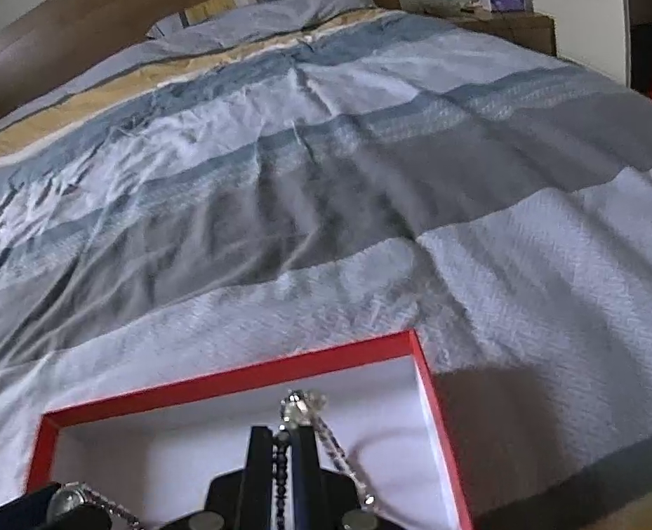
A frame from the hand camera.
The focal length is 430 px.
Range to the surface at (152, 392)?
About 7.5 inches.
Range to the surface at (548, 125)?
About 14.2 inches.
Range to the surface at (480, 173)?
About 12.8 inches.
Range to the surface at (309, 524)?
About 2.9 inches.
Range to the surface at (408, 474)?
About 6.6 inches.
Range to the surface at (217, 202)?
About 15.6 inches.
